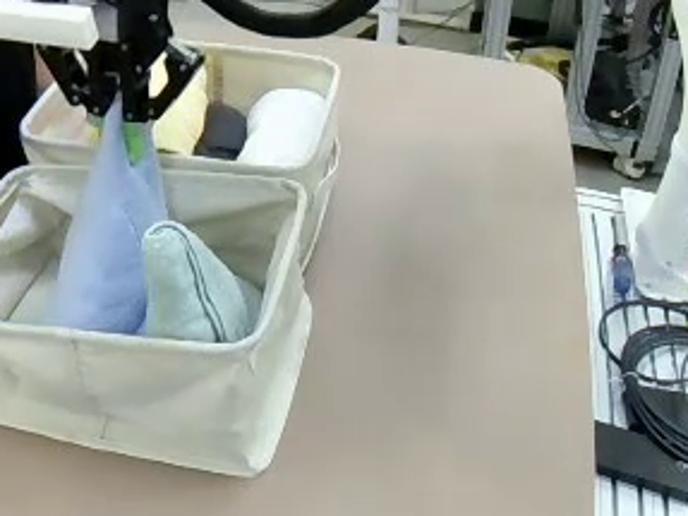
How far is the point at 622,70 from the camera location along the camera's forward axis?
2843mm

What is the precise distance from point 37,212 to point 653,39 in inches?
98.47

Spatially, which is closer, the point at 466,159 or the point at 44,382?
the point at 44,382

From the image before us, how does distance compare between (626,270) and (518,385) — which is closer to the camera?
(518,385)

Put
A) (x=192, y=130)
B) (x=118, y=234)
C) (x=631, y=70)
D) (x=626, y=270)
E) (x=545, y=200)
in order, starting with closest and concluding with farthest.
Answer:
1. (x=118, y=234)
2. (x=192, y=130)
3. (x=545, y=200)
4. (x=626, y=270)
5. (x=631, y=70)

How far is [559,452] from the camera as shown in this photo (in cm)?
70.5

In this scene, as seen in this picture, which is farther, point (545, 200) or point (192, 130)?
point (545, 200)

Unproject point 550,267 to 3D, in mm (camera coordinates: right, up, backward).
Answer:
(216, -7, -890)

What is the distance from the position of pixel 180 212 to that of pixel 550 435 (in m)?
0.374

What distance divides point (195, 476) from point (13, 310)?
25.3 cm

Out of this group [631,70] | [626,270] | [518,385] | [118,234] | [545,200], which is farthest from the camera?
[631,70]

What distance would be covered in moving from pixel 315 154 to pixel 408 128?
13.02 inches

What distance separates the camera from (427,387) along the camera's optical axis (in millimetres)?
746

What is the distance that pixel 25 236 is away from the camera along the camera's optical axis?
2.519 ft

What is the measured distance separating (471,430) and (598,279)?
47.5 cm

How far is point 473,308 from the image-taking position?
83.0 centimetres

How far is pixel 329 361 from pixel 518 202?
341 mm

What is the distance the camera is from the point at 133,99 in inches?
24.46

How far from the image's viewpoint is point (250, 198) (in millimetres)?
744

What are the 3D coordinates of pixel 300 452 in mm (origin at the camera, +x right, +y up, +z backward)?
(-32, -154, -677)

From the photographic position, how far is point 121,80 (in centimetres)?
61.3

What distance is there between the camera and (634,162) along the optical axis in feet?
8.957

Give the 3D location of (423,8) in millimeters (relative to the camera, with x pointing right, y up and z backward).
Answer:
(380, 1121, -3816)
